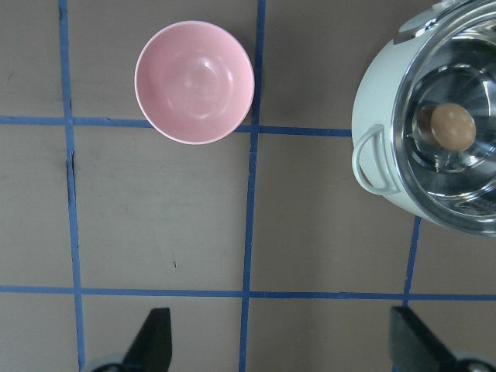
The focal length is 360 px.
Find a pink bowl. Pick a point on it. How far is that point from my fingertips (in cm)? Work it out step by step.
Where the fingertips would meet: pixel (277, 315), depth ~ 16.0 cm
Pink bowl: pixel (195, 81), depth ~ 44.6 cm
Ahead = object depth - fingertip depth = 44.6 - 16.0 = 28.6 cm
Right of the fingertips ~ -8.1 cm
Down from the fingertips ~ -18.7 cm
Total distance = sqrt(ahead**2 + right**2 + down**2) = sqrt(28.6**2 + (-8.1)**2 + (-18.7)**2) = 35.1 cm
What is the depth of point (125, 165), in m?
0.474
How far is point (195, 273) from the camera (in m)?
0.511
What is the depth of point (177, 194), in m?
0.486
